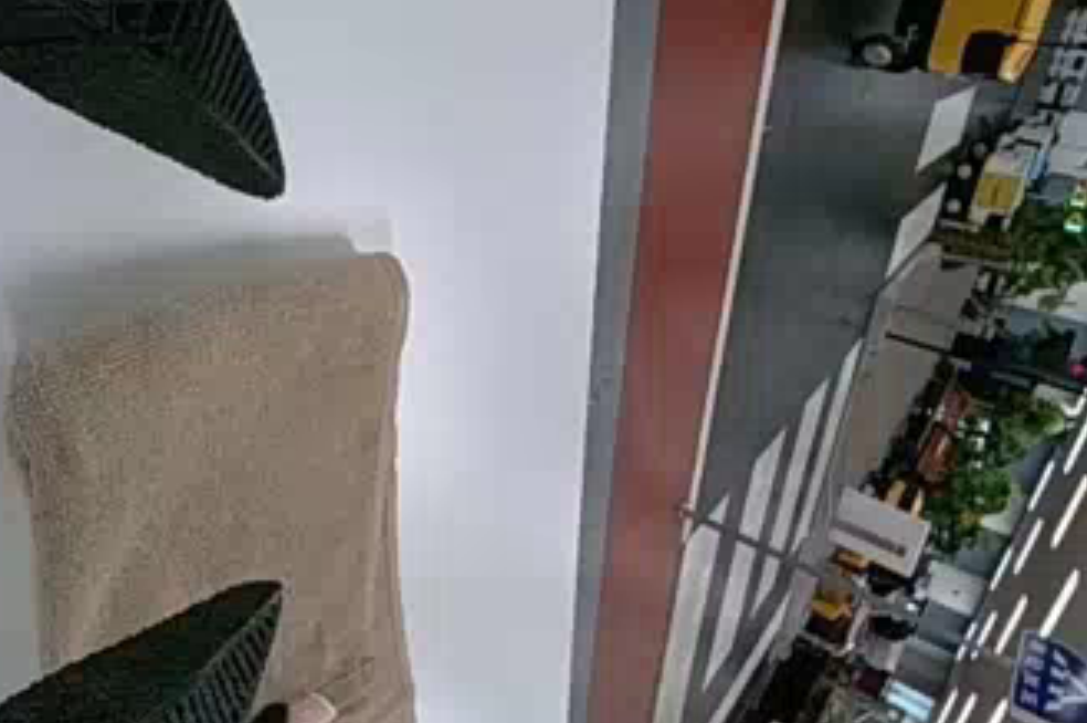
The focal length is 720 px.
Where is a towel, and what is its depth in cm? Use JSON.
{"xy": [203, 416], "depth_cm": 31.0}
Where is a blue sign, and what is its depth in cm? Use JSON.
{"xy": [1072, 701], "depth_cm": 271.1}
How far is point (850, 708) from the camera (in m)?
9.21
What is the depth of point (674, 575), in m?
4.00
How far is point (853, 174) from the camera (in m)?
4.41
